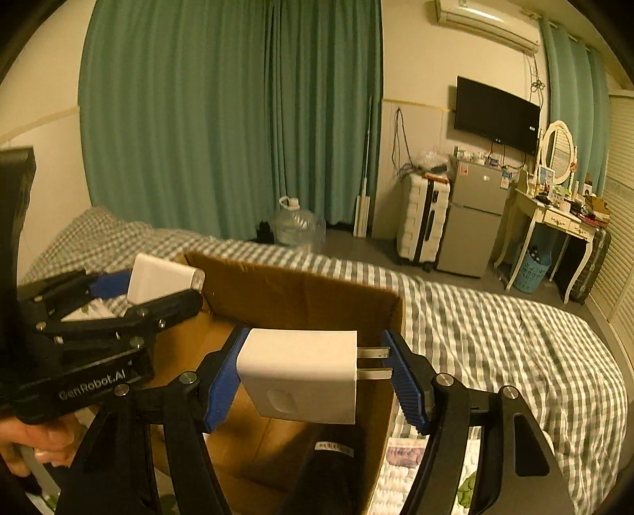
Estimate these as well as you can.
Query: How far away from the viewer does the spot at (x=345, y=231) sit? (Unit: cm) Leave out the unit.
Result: 216.5
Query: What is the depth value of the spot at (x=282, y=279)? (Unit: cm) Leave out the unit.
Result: 21.1
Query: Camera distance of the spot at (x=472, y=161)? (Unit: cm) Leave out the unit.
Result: 121.5
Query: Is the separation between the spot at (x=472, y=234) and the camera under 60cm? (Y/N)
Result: N
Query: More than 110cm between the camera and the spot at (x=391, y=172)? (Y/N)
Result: Y
